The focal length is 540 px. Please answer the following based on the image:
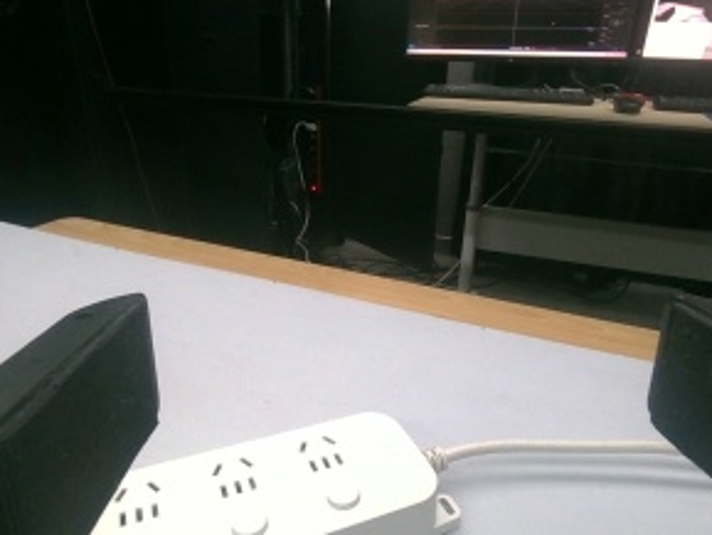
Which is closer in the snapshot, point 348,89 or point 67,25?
point 67,25

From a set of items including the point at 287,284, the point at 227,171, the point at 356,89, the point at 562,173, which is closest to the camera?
the point at 287,284

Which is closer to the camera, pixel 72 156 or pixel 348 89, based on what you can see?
pixel 72 156

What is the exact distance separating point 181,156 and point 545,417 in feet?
5.253

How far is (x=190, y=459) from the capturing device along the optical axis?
10.25 inches

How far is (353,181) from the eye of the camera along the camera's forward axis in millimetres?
2440

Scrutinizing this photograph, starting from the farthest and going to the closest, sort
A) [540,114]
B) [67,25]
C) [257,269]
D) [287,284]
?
[67,25] → [540,114] → [257,269] → [287,284]

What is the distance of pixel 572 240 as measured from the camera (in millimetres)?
1835

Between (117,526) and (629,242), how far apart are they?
1.850m

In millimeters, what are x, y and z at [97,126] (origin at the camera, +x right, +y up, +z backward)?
(-755, 410, -1548)

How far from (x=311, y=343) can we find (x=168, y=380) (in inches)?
4.35

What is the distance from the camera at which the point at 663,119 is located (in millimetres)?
1183

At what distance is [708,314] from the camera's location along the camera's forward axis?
7.9 centimetres

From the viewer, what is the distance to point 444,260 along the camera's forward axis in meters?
2.336

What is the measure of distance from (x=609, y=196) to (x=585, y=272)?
11.98 inches

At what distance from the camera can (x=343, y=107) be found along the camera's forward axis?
3.966 ft

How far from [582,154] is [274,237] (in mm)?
1214

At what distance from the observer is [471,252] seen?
1911mm

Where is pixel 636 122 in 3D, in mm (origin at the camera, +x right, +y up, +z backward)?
(566, 293, -1093)

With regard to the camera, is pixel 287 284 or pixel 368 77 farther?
pixel 368 77

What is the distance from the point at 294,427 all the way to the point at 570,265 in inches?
78.28

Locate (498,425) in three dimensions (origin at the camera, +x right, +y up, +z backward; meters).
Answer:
(0.092, -0.101, -0.343)

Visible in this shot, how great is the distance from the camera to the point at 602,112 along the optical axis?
1.268 m
